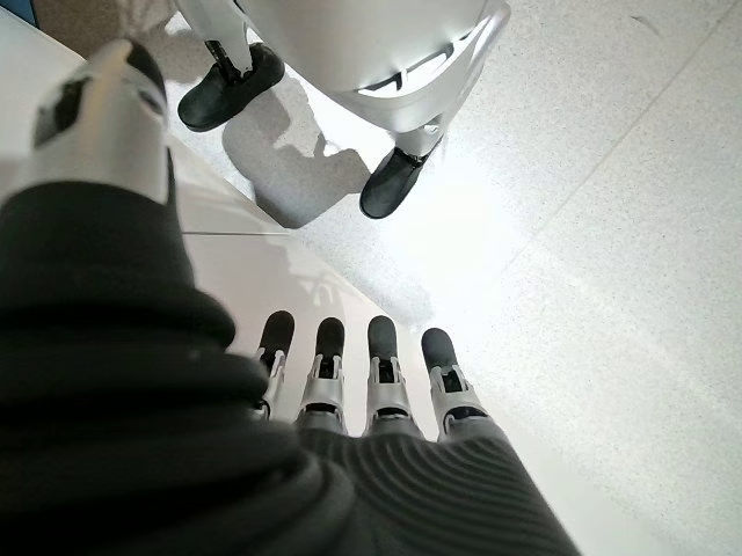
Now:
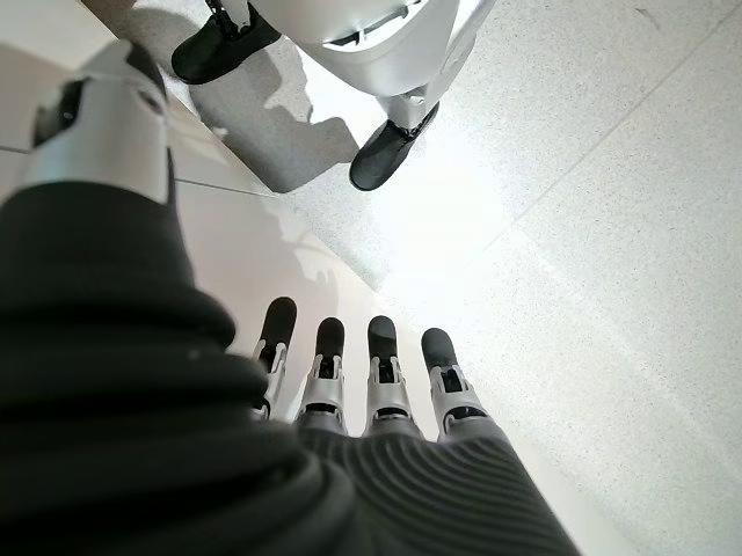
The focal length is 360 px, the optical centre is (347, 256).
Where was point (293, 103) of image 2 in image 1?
[299, 140]
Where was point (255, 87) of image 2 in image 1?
[261, 128]
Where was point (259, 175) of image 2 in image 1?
[269, 212]
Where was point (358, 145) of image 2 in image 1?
[367, 174]
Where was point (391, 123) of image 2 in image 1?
[399, 150]
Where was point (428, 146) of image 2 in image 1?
[437, 169]
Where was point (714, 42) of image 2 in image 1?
[716, 41]
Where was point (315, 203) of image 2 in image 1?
[328, 235]
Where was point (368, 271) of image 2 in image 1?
[387, 300]
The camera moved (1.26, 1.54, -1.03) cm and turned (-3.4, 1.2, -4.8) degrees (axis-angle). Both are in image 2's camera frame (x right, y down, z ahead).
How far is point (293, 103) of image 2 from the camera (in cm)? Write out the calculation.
Same point in image 1: (299, 140)
Lens distortion: small
With the camera's turn undone = (299, 140) rotated by (3.4, -1.2, 4.8) degrees = (301, 112)
Parallax in y = 112 - 103 = 9 px, too small to triangulate
Estimated depth ≈ 56.4 cm
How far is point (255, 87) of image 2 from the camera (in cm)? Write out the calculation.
Same point in image 1: (261, 128)
Lens distortion: small
With the camera's turn undone = (261, 128) rotated by (3.4, -1.2, 4.8) degrees = (263, 95)
Parallax in x = 263 - 255 = 8 px, too small to triangulate
Estimated depth ≈ 56.2 cm
